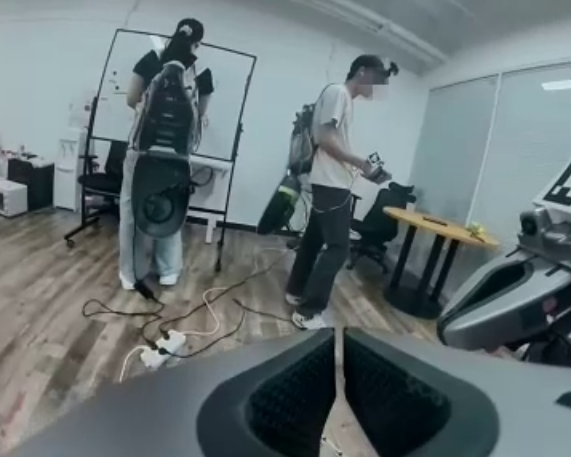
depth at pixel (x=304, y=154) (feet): 4.5
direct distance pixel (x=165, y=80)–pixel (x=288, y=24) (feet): 7.6
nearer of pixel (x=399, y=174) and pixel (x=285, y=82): pixel (x=285, y=82)
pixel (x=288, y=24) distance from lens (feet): 8.0
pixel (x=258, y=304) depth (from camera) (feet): 5.2
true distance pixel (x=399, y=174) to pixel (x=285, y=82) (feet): 6.3
